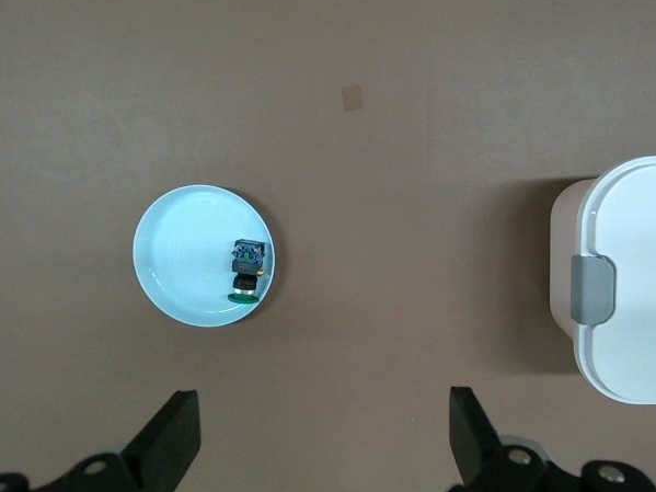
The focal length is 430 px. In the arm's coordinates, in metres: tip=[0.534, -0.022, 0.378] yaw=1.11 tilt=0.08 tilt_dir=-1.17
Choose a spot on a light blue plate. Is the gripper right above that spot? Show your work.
Light blue plate: at (188, 231)
Going straight down, the gripper lands at: (361, 240)
Offset right in the image ≈ -0.225 m
Offset up in the image ≈ 0.015 m
Image right, in the arm's axes = (cos(yaw), sin(yaw)) = (cos(1.11), sin(1.11)) = (0.445, 0.896)
Image up, in the arm's axes = (-sin(yaw), cos(yaw)) = (-0.896, 0.445)
Move = offset right × image right + offset up × image up = -0.225 × (0.445, 0.896) + 0.015 × (-0.896, 0.445) = (-0.114, -0.195) m
Target = tip + move = (0.534, -0.022) + (-0.114, -0.195) = (0.420, -0.217) m
Distance to move = √((-0.114)² + (-0.195)²) = 0.226 m
Lined up (within 0.02 m)? 0.226 ≥ 0.02, so no
